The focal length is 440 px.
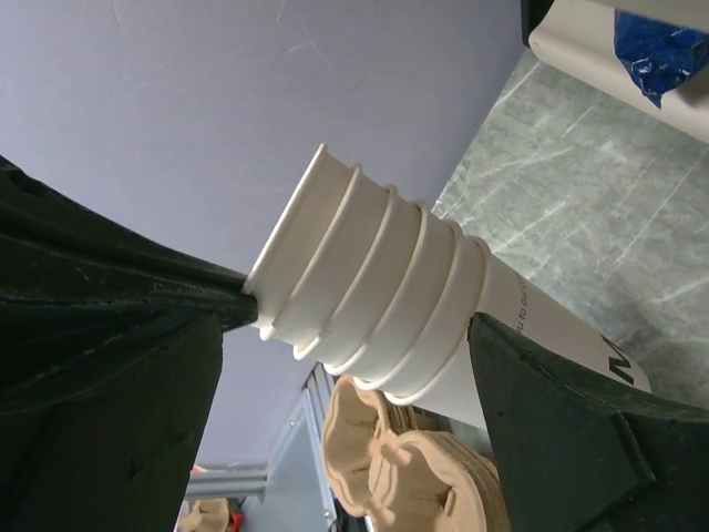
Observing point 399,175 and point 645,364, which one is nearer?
point 645,364

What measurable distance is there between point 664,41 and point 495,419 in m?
0.20

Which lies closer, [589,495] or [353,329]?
[589,495]

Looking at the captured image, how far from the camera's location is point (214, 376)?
13.7cm

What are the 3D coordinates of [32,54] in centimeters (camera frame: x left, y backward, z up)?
(24.0, -31.3, 15.1)

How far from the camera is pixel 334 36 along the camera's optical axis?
35.7 cm

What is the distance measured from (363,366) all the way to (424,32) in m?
0.32

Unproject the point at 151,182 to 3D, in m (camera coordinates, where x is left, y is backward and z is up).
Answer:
(0.192, -0.393, 0.074)

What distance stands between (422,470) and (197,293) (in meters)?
0.24

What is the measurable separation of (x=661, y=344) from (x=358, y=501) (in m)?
0.25

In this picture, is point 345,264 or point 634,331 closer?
point 345,264

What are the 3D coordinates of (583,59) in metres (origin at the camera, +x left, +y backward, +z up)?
(-0.144, -0.282, 0.134)

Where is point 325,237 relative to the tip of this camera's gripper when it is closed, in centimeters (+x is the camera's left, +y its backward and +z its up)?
(0.8, -0.5, 2.8)

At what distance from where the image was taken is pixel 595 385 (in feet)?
0.27

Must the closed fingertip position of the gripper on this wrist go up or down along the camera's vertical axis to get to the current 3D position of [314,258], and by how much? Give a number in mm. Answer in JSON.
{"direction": "up", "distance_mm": 20}

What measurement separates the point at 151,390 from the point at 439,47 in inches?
14.80

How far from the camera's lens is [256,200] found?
0.43 m

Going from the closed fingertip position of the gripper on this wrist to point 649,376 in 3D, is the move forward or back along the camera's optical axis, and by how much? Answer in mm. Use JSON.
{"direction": "forward", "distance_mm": 87}

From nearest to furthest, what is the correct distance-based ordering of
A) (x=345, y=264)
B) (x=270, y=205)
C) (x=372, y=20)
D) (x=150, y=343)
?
(x=150, y=343) → (x=345, y=264) → (x=372, y=20) → (x=270, y=205)

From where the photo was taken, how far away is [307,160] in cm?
42.0

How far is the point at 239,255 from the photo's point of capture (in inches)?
18.37

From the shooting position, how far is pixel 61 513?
0.07 m

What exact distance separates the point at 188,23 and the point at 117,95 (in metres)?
0.08

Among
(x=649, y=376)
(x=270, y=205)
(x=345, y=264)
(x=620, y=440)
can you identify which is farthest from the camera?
(x=270, y=205)

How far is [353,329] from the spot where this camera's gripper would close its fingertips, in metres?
0.01

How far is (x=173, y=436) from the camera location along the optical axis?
10.7 cm

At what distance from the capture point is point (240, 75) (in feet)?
1.18
